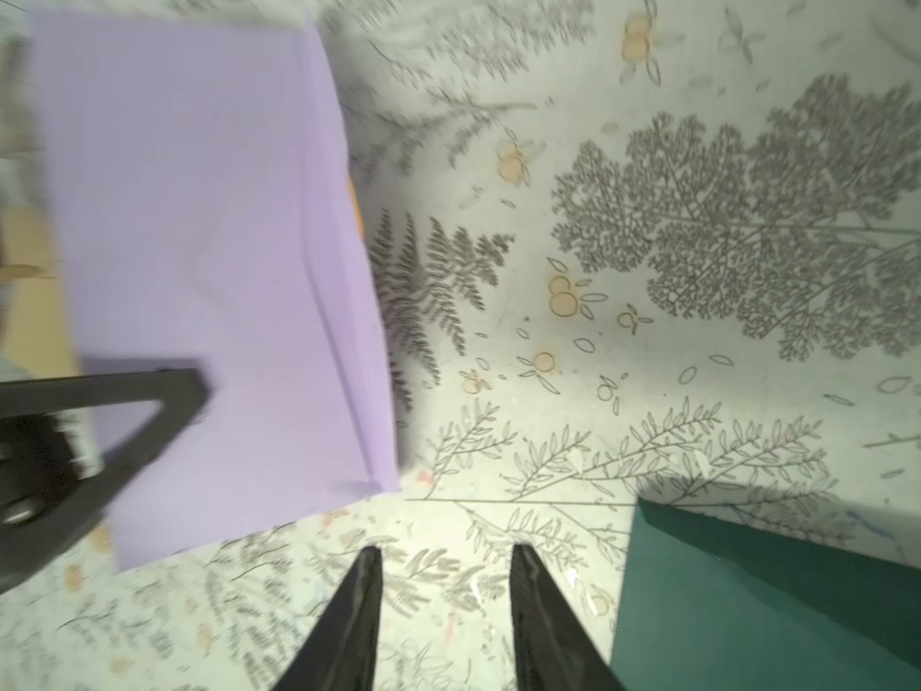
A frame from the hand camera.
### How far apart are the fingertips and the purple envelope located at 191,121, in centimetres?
It's 18.6 cm.

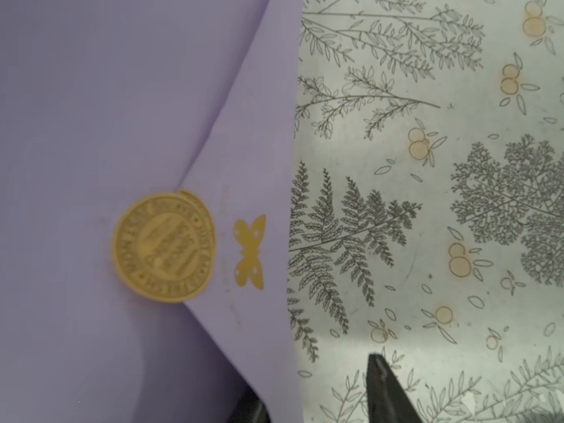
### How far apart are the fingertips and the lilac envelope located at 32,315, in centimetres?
It's 7.7 cm.

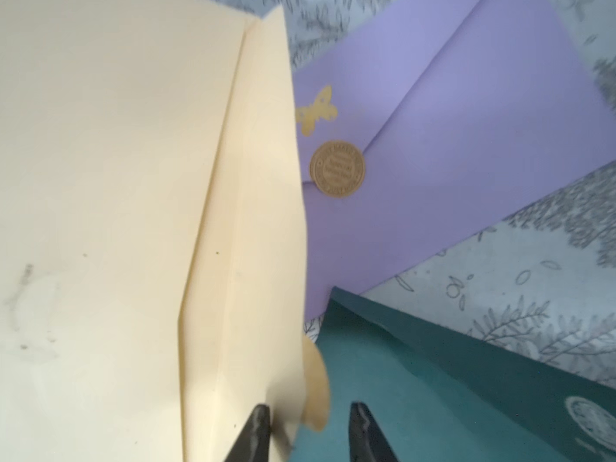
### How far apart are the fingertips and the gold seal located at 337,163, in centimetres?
It's 10.7 cm.

